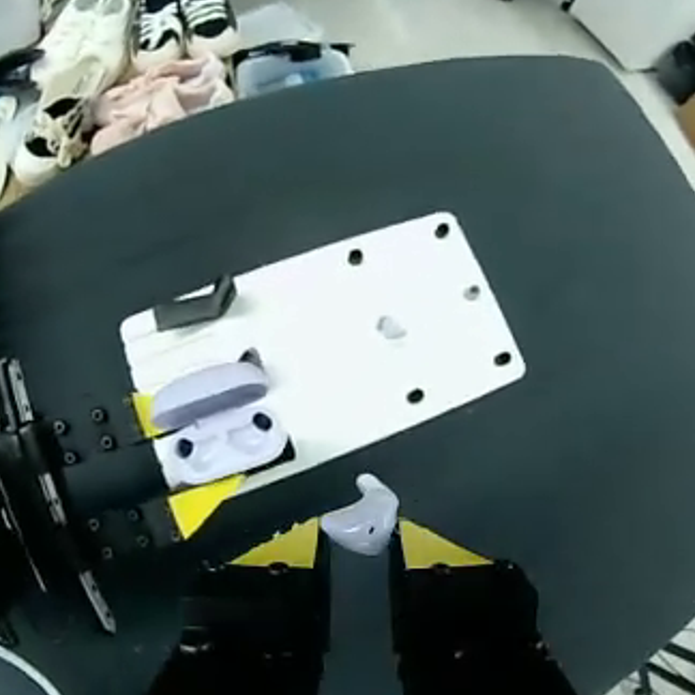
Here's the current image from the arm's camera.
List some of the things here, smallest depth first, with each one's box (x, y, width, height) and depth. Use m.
1. white plastic board: [120, 215, 406, 274]; 0.349 m
2. pink shoe: [90, 82, 97, 72]; 0.567 m
3. pink shoe: [172, 56, 62, 58]; 0.589 m
4. white storage bin: [234, 43, 120, 56]; 1.068 m

